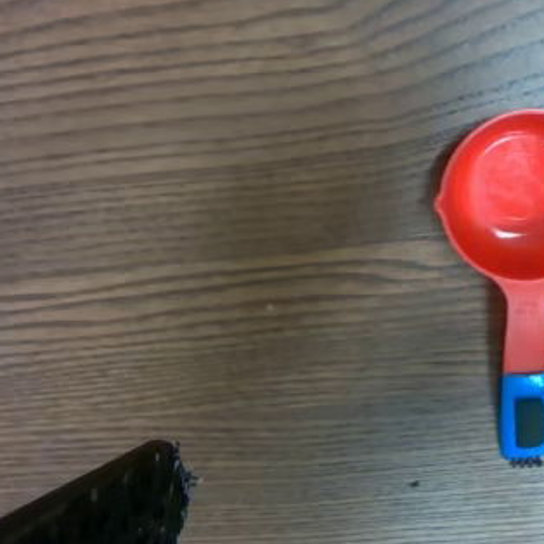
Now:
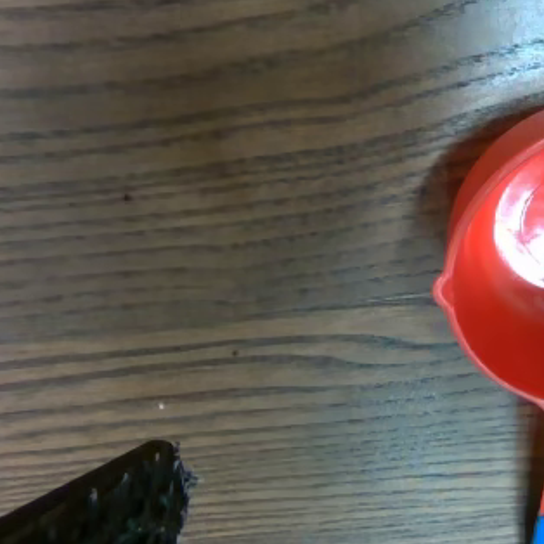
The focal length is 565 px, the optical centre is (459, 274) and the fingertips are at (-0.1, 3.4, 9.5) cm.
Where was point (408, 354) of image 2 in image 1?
[422, 273]
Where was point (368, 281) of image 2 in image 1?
[400, 224]
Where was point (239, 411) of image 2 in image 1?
[317, 311]
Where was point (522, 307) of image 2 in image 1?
[488, 229]
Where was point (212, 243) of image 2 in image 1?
[312, 201]
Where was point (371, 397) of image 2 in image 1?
[399, 302]
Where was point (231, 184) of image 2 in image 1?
[325, 166]
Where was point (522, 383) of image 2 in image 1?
[484, 265]
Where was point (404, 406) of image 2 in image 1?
[419, 309]
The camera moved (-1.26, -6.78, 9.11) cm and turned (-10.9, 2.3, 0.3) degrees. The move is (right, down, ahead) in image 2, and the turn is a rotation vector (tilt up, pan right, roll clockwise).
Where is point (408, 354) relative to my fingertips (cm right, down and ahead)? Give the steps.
Match in image 1: (422, 273)
Lens distortion: small
Without the rotation = (422, 273) rotated by (10.9, -2.3, -0.3) degrees = (398, 164)
Parallax in y = 164 - 354 = -190 px
Pixels from centre = 164 - 274 = -110 px
Depth = (focal length · move down - pixels from centre · move ahead) / parallax = (565 · (-6.78) - (-110) · 9.11) / (-190) = (-3830.7 - (-1002.1)) / (-190) = -2828.6 / (-190) = 14.9 cm
Right of the camera = (x - centre x) · depth / focal length = (408 - 459) · 14.9 / 565 = -1.3 cm
Down from the camera = (y - centre y) · depth / focal length = (354 - 274) · 14.9 / 565 = 2.1 cm
Offset = (right, down, depth) - fingertips = (-1.3, 2.1, 14.9) - (-0.1, 3.4, 9.5) = (-1.2, -1.3, 5.4) cm
Would the fingertips close on that exact spot? no
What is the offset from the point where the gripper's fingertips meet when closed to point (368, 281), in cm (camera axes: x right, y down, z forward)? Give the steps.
Match in image 1: (400, 224)
Lens distortion: small
Without the rotation = (400, 224) rotated by (10.9, -2.3, -0.3) degrees = (374, 112)
Parallax in y = 112 - 281 = -169 px
Pixels from centre = 112 - 274 = -162 px
Depth = (focal length · move down - pixels from centre · move ahead) / parallax = (565 · (-6.78) - (-162) · 9.11) / (-169) = (-3830.7 - (-1475.82)) / (-169) = -2354.88 / (-169) = 13.9 cm
Right of the camera = (x - centre x) · depth / focal length = (368 - 459) · 13.9 / 565 = -2.2 cm
Down from the camera = (y - centre y) · depth / focal length = (281 - 274) · 13.9 / 565 = 0.2 cm
Offset = (right, down, depth) - fingertips = (-2.2, 0.2, 13.9) - (-0.1, 3.4, 9.5) = (-2.1, -3.2, 4.4) cm
Would the fingertips close on that exact spot? no
